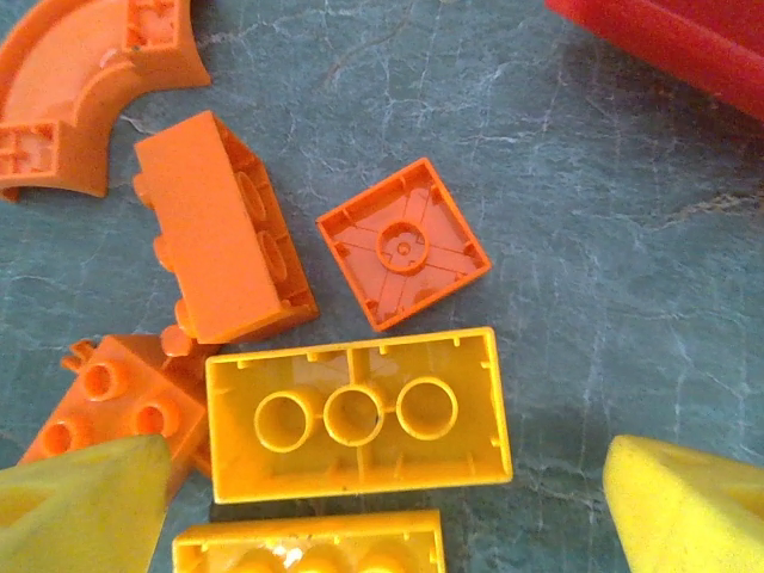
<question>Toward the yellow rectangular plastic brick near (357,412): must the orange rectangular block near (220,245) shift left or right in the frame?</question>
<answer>Right.</answer>
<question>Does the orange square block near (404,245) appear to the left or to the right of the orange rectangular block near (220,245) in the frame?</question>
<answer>Right.</answer>
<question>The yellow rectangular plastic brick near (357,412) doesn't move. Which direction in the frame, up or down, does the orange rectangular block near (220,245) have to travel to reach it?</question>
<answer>Down.</answer>
